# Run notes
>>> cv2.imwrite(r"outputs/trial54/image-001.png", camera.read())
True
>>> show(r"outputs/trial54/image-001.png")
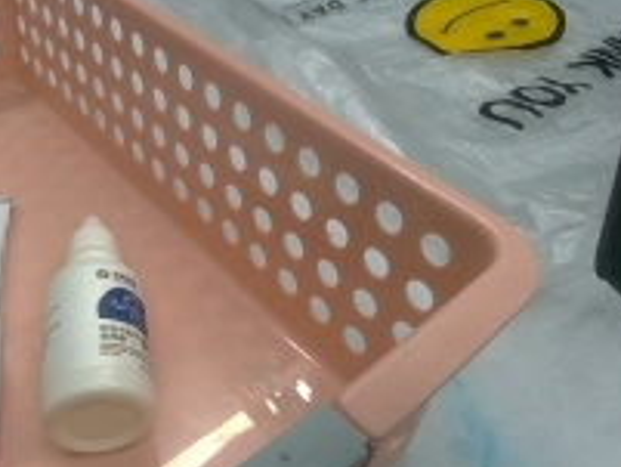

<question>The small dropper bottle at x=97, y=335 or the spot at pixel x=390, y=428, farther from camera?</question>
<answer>small dropper bottle at x=97, y=335</answer>
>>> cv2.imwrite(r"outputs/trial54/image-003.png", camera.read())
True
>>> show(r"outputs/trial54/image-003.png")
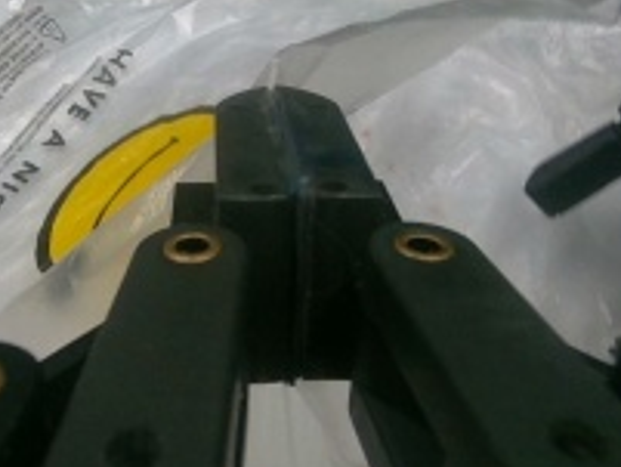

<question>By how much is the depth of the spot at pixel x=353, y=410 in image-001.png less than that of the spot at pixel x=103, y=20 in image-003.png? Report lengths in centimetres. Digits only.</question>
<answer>29.7</answer>
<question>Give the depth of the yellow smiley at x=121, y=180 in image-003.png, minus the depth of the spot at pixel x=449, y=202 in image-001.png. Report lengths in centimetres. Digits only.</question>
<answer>15.1</answer>
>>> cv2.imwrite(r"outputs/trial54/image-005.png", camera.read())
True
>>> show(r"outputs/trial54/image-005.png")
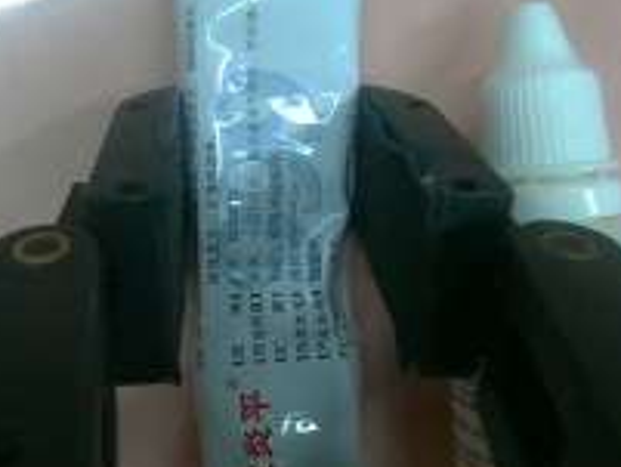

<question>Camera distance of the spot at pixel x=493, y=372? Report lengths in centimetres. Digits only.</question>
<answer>8.3</answer>
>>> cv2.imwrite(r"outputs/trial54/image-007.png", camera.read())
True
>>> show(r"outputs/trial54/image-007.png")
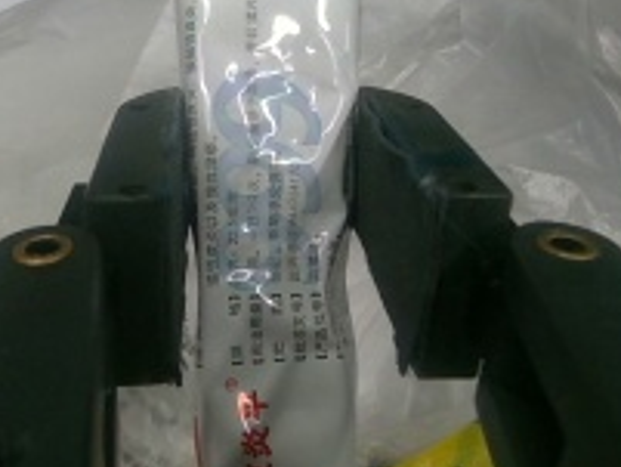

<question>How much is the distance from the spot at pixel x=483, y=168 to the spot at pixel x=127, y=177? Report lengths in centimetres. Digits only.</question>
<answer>4.5</answer>
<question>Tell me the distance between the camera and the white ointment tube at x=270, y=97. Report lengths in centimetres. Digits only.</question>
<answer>9.8</answer>
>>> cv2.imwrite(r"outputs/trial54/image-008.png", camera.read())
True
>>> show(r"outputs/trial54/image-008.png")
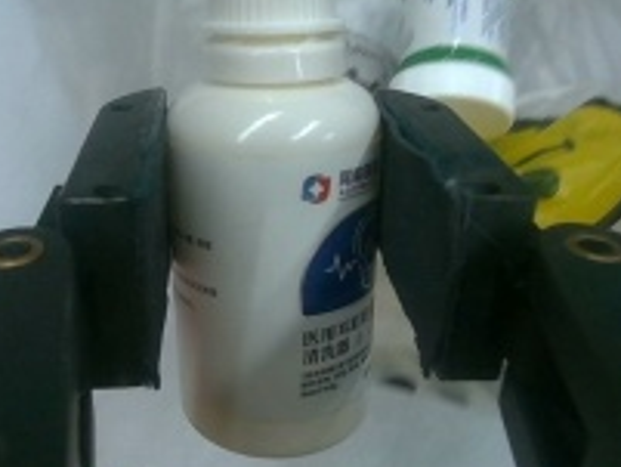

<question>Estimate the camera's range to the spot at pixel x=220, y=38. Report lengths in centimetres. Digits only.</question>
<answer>9.7</answer>
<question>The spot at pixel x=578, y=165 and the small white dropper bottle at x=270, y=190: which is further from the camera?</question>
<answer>spot at pixel x=578, y=165</answer>
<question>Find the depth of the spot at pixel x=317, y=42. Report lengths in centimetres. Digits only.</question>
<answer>9.8</answer>
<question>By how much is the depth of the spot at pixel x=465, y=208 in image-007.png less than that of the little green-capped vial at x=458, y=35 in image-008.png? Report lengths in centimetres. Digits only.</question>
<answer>13.2</answer>
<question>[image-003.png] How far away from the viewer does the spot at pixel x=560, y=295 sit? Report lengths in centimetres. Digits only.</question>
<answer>26.8</answer>
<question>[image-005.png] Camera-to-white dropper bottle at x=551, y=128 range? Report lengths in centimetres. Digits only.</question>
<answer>8.9</answer>
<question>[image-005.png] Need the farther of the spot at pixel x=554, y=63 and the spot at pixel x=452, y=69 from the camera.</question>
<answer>spot at pixel x=452, y=69</answer>
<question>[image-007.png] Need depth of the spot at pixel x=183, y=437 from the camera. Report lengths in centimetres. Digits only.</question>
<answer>17.6</answer>
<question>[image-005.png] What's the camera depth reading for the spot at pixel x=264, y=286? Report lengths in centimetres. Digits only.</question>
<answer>9.3</answer>
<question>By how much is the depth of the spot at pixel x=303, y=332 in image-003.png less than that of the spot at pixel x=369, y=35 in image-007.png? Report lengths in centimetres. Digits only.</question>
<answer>16.0</answer>
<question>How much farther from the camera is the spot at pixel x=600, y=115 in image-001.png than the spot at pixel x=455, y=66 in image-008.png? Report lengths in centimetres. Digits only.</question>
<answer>15.1</answer>
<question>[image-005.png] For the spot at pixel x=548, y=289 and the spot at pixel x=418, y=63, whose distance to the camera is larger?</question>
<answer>spot at pixel x=418, y=63</answer>
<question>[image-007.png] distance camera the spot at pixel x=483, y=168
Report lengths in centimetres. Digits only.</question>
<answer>8.7</answer>
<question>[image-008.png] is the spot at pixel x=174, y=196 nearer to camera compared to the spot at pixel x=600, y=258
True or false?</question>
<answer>false</answer>
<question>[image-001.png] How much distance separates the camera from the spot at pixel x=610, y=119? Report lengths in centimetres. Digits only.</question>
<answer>35.8</answer>
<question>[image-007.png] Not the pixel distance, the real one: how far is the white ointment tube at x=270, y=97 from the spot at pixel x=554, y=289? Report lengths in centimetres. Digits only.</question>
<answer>4.8</answer>
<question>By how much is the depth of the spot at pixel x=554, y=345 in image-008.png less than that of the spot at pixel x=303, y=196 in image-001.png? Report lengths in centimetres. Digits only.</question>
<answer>12.8</answer>
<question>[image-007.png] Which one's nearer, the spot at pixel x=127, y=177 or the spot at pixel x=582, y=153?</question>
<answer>spot at pixel x=127, y=177</answer>
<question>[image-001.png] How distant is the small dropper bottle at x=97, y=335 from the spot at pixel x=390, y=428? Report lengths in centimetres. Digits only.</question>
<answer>9.9</answer>
